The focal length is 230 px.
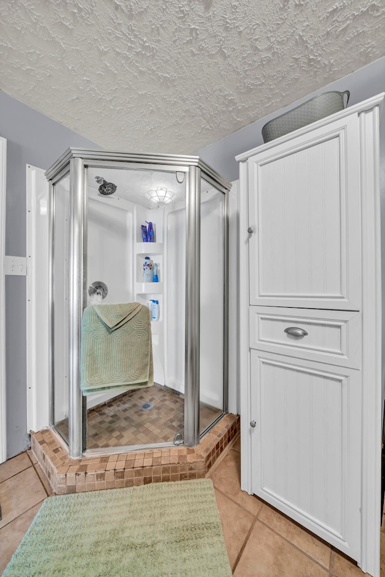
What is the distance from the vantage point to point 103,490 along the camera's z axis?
1.09 meters

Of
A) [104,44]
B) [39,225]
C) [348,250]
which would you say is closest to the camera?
[348,250]

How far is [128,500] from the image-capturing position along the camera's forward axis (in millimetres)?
1041

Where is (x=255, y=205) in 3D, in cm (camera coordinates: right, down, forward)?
(29, -38, 106)

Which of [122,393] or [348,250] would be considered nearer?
[348,250]

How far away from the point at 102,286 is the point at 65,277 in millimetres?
199

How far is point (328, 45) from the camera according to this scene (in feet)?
3.32

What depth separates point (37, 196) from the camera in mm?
1384

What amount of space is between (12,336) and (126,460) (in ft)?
3.05

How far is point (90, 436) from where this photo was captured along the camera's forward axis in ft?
3.98

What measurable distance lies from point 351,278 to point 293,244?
25cm

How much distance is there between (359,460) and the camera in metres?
0.80

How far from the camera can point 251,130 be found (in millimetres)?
1503

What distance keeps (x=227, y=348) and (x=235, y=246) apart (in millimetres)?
708

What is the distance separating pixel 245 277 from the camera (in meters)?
1.11

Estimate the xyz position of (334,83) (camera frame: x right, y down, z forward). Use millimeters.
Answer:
(743, -1070, 1188)

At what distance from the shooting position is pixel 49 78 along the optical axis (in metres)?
1.17

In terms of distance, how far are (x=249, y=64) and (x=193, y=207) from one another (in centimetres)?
70

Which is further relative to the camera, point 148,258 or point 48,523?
point 148,258

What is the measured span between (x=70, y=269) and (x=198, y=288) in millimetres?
668

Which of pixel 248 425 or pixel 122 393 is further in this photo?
pixel 122 393

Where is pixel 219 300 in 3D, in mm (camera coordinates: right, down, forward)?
(181, 82, 1506)

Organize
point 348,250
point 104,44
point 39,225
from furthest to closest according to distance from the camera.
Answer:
1. point 39,225
2. point 104,44
3. point 348,250
